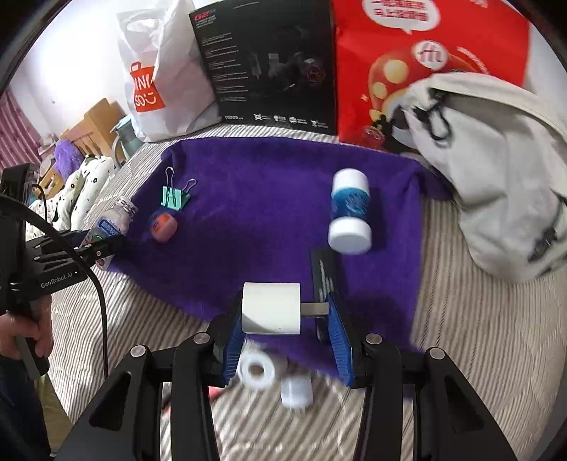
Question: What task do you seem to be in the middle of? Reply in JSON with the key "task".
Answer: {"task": "picking up or moving small items on and around a cloth"}

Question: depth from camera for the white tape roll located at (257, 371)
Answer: Somewhere near 13.2 centimetres.

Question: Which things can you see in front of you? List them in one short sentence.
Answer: I can see a purple cloth, a binder clip, a white and blue cylinder, a white ring, several bags and a black box.

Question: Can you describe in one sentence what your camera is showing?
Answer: A purple cloth with small items on it lies on a striped surface, with bags and a black box behind it and a second, hand-held gripper at the left.

